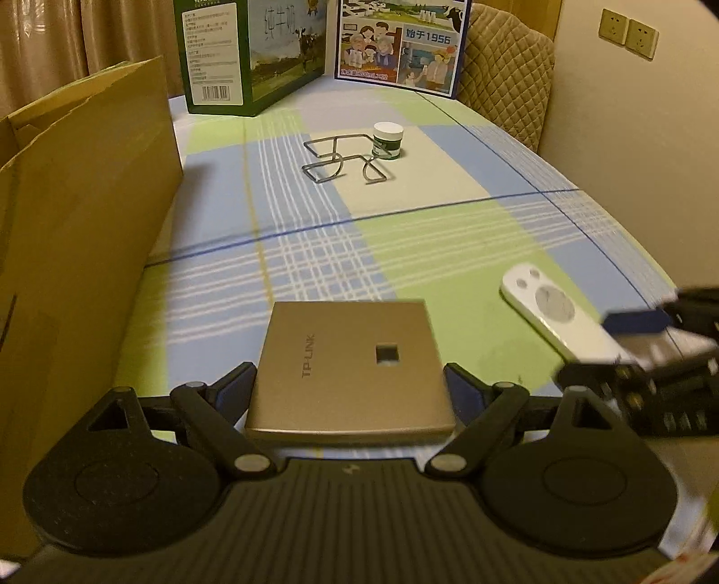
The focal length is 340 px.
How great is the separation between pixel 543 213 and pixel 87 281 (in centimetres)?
37.2

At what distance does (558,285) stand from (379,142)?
21.8 cm

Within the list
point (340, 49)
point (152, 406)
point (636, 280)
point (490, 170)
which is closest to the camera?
point (152, 406)

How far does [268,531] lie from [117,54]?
4.964ft

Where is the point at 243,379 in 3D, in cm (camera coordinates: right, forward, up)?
(-4.4, 12.8, -3.8)

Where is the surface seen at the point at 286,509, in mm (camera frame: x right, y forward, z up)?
(-11, 48, -39)

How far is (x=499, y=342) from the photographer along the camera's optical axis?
191 mm

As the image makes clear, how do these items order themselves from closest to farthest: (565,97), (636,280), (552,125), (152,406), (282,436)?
(152,406) → (282,436) → (636,280) → (565,97) → (552,125)

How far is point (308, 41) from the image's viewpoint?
46.0 centimetres

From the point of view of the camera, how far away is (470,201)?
0.293 metres

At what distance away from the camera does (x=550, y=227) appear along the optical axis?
0.277 meters

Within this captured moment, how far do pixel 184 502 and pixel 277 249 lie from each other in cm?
20.2

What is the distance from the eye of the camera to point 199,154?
13.04 inches

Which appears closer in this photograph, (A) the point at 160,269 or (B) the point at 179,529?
(B) the point at 179,529

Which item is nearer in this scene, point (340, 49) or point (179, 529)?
point (179, 529)

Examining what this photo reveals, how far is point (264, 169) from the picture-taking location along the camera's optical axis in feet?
1.015

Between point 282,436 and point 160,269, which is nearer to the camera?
point 282,436

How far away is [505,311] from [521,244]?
8.2 cm

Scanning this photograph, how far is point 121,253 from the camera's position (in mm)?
177

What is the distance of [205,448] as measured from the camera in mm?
66

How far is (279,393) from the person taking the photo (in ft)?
0.450

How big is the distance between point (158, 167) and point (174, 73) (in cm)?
124.5

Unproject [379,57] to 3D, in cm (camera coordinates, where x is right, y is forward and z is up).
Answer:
(4.9, 49.1, 40.2)
